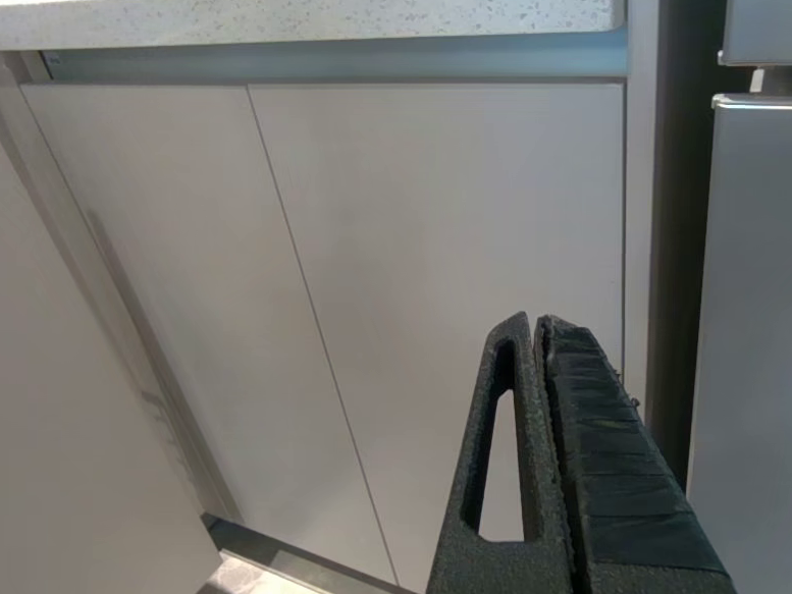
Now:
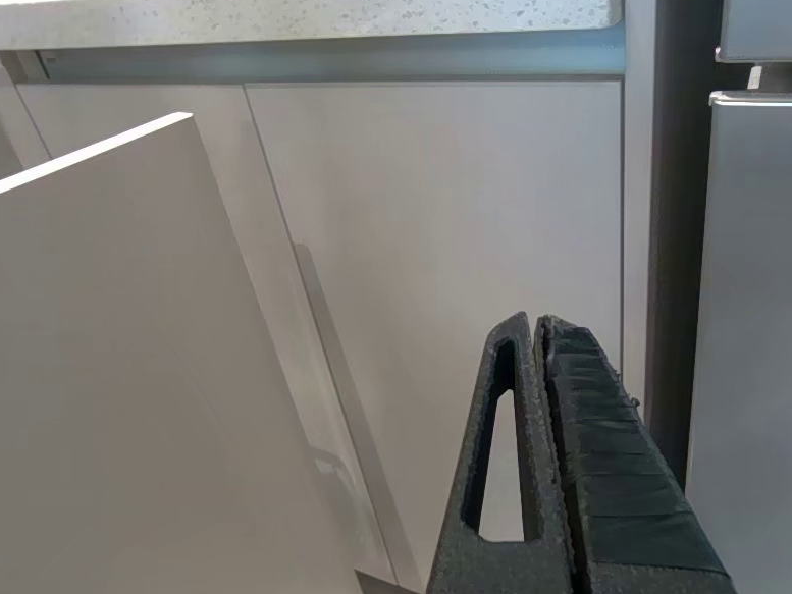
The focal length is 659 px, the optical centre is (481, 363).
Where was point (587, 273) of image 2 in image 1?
[589, 275]
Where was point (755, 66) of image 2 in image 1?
[758, 69]
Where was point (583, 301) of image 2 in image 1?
[582, 302]
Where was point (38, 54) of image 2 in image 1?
[41, 54]
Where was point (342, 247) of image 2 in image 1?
[344, 248]
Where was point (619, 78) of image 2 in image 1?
[621, 81]
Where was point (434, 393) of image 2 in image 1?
[435, 395]
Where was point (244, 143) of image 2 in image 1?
[246, 144]
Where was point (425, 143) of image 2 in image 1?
[428, 144]
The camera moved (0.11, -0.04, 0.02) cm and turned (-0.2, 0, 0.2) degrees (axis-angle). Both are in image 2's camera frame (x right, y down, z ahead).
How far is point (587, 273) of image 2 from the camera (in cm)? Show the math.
Match in image 1: (589, 275)
Lens distortion: small
Corrected for the turn = (589, 275) rotated by (0.2, 0, -0.2) degrees = (589, 272)
Disparity in x = 589 − 587 = 2 px, too small to triangulate
Depth ≈ 49.6 cm
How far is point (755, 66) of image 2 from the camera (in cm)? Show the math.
Match in image 1: (758, 69)
Lens distortion: small
Corrected for the turn = (758, 69) rotated by (0.2, 0, -0.2) degrees = (757, 65)
Disparity in x = 757 − 755 = 2 px, too small to triangulate
Depth ≈ 29.9 cm
